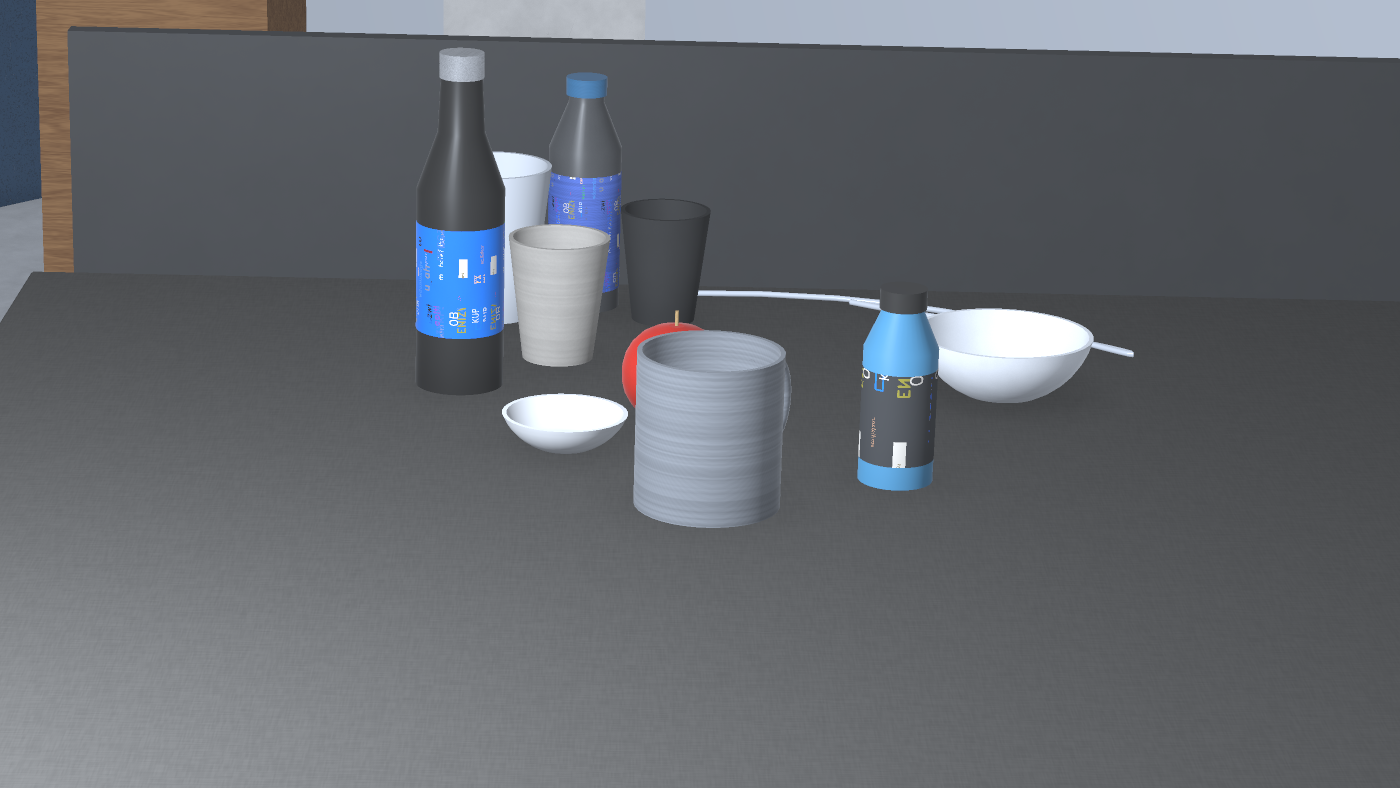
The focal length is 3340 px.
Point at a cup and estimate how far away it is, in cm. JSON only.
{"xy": [664, 257], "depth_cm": 242.5}
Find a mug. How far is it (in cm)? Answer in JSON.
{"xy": [709, 428], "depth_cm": 201.5}
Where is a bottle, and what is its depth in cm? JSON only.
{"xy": [460, 241], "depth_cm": 224.2}
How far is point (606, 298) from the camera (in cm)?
247.9
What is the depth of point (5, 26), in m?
5.86
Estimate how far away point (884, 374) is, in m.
2.09
